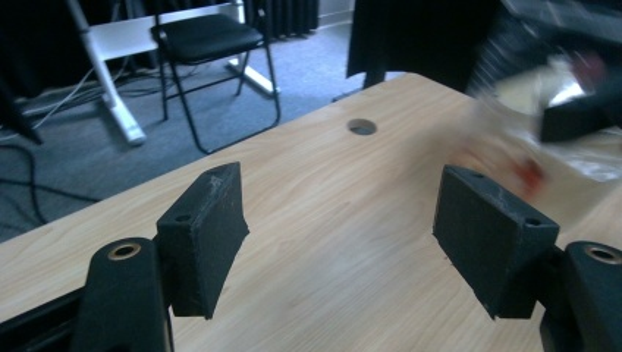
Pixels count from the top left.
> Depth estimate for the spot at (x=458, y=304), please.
Roughly 30.9 cm from the viewpoint.
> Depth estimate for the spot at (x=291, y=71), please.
Roughly 202.8 cm from the viewpoint.
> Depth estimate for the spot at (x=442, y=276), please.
Roughly 33.1 cm from the viewpoint.
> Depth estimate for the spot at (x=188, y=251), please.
Roughly 7.0 cm from the viewpoint.
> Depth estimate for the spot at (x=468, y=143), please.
Roughly 40.5 cm from the viewpoint.
